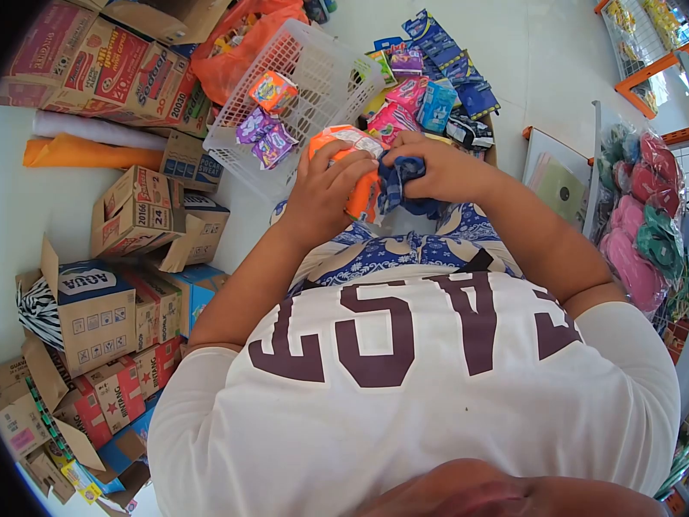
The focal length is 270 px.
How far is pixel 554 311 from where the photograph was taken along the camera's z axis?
0.491ft

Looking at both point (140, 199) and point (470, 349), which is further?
point (140, 199)

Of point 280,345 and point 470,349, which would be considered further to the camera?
point 280,345

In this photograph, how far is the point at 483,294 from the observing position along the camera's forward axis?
18.1 cm

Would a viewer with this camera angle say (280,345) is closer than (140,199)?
Yes

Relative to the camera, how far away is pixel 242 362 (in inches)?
7.24

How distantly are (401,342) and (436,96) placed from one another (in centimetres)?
65.1

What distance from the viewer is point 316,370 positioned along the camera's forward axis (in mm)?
161

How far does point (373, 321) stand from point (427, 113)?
0.644 m

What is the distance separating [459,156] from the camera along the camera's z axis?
245mm

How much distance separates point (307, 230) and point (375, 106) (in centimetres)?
59.1

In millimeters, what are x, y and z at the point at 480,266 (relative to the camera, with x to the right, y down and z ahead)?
(173, 11, 307)

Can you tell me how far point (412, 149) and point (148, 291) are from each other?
105.0 centimetres

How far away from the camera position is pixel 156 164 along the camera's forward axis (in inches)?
30.20

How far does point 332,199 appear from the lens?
0.300 metres

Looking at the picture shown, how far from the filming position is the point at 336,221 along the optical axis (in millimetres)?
331

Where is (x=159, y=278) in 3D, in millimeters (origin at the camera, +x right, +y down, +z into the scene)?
(-823, 89, 958)

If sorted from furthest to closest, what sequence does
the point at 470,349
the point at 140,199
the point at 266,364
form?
the point at 140,199
the point at 266,364
the point at 470,349

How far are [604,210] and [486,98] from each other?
1.477 feet

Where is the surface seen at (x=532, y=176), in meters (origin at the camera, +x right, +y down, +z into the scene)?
(0.735, -0.328, 0.811)

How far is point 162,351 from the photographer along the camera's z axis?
85.1 cm

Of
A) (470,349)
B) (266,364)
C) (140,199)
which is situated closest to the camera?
(470,349)

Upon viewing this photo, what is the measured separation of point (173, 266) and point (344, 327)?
38.65 inches
